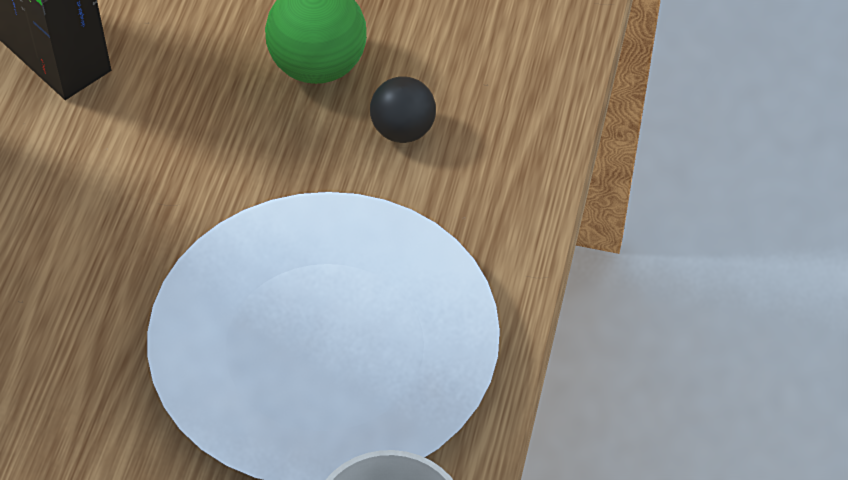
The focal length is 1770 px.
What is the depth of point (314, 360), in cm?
104.6
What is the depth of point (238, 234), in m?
1.086
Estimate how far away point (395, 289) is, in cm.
107.6
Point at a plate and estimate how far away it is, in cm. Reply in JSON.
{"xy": [322, 335], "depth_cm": 105.6}
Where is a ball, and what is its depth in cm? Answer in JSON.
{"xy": [315, 38], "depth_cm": 112.9}
